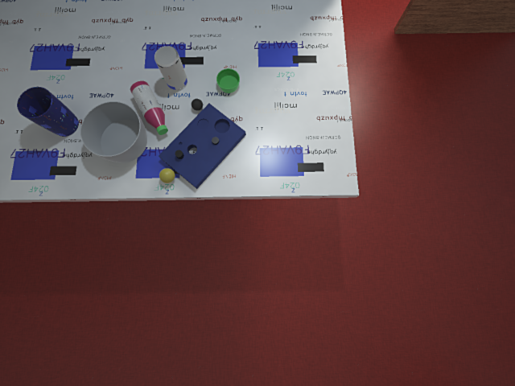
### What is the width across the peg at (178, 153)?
Approximately 0.8 inches.

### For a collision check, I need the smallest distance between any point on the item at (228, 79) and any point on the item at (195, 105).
Approximately 2.7 inches.

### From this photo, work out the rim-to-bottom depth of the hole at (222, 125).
Approximately 0.6 inches.

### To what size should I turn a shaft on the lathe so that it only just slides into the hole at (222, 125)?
Approximately 1.8 inches.

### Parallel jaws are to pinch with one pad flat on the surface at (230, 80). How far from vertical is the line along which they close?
Approximately 1 degree.

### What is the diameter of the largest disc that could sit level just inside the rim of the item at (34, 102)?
Approximately 3.4 inches.

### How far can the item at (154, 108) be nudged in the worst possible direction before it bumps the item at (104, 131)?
Approximately 0.4 inches.

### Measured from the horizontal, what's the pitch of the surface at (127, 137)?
Approximately 0 degrees.

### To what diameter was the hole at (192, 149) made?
Approximately 1.1 inches.

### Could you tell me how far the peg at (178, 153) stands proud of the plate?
Approximately 0.7 inches.

